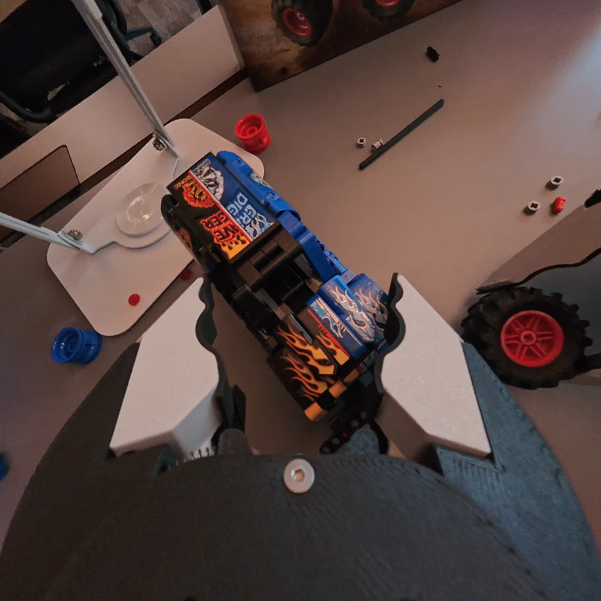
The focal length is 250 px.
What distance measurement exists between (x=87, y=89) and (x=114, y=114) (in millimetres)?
1016

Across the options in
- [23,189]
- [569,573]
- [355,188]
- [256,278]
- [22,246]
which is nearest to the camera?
[569,573]

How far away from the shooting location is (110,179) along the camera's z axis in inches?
11.51

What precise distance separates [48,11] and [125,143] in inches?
40.77

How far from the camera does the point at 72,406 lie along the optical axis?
219mm

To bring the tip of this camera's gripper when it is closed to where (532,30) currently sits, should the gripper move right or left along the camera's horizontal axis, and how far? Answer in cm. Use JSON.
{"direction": "right", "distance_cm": 21.1}

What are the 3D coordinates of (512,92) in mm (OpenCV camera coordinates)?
(181, -177, 215)

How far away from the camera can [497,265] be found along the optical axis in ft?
0.582

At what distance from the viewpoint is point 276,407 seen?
0.182 m

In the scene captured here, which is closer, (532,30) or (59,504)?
(59,504)

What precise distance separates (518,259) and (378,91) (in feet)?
0.713

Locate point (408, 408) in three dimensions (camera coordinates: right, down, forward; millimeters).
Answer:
(28, 28, 65)

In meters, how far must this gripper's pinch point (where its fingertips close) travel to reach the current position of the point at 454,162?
0.170

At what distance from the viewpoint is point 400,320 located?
9.6cm

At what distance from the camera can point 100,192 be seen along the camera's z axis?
0.289 metres

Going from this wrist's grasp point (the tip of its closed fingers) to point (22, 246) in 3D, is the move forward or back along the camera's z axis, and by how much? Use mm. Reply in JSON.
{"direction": "forward", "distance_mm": 146}

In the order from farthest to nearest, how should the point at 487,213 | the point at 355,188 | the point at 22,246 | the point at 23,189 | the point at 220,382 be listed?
1. the point at 23,189
2. the point at 22,246
3. the point at 355,188
4. the point at 487,213
5. the point at 220,382

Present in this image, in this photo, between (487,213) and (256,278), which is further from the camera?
(487,213)

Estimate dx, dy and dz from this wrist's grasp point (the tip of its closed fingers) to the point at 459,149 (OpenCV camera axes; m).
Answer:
(0.132, -0.110, 0.059)

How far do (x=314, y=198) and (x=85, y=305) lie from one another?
0.243 metres

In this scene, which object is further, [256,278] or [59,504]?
[256,278]

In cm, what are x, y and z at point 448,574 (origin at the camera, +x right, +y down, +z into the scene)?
(2.2, 4.1, 3.8)

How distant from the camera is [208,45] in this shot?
0.336 meters

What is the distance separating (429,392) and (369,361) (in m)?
0.055

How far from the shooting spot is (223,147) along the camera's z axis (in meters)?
0.269

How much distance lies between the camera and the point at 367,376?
14.0cm

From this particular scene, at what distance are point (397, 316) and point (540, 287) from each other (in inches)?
5.56
